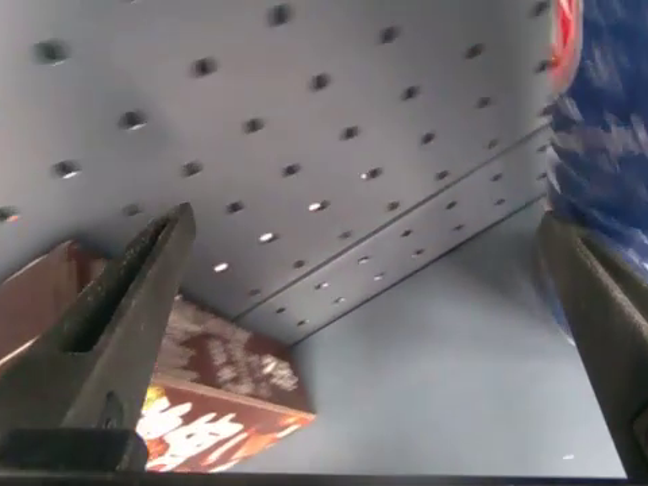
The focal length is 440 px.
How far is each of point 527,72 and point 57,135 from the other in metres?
0.16

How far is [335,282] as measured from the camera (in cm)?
22.2

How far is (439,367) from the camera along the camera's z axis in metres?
0.23

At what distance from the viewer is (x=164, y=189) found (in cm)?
14.4

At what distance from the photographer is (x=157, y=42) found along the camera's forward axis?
0.365 ft

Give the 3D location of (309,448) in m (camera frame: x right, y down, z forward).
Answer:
(-0.008, 0.112, 0.238)

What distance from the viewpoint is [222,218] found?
162 mm

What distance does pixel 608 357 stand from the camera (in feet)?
0.30

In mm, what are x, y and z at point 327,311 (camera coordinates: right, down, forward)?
(2, 37, 241)

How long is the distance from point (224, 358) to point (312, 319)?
0.07 meters

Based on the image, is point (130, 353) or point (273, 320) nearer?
point (130, 353)

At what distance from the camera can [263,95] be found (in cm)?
13.3

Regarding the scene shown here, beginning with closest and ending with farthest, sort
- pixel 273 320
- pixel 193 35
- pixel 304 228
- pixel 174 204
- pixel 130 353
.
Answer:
pixel 130 353, pixel 193 35, pixel 174 204, pixel 304 228, pixel 273 320

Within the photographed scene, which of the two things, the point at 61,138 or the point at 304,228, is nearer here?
the point at 61,138

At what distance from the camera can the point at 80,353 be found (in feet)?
0.27

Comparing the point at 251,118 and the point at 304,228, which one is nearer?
the point at 251,118

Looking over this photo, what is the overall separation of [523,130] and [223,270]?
0.462 ft

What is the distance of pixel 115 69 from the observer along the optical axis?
0.11 m

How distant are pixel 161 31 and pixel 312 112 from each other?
51 mm

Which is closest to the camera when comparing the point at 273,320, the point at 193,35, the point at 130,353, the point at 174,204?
the point at 130,353

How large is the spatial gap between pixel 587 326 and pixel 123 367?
101 mm

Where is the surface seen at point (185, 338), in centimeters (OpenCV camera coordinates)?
(-5.2, 3.6, 16.7)

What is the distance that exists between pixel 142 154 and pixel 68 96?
0.03m
